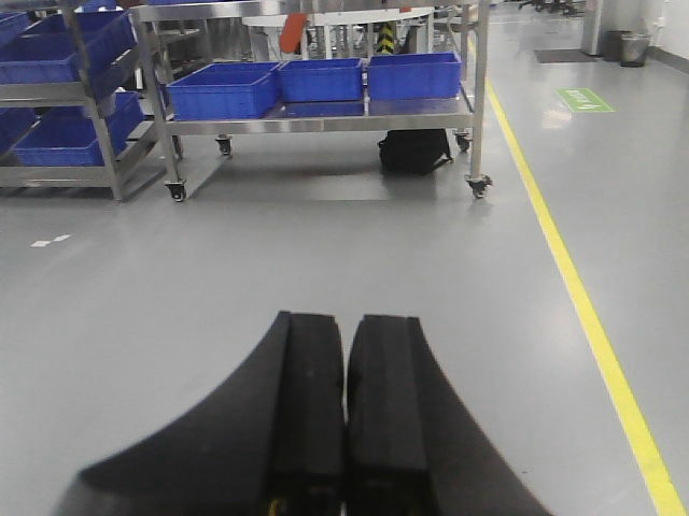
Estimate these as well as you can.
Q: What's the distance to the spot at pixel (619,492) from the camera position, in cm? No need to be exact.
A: Depth: 105 cm.
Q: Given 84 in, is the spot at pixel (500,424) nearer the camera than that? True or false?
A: True
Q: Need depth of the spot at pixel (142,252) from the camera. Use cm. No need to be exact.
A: 211 cm or so.
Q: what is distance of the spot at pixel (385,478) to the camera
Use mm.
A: 75 mm.
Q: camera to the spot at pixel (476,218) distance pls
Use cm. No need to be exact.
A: I'd estimate 220 cm.
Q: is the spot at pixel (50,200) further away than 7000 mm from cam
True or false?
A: False
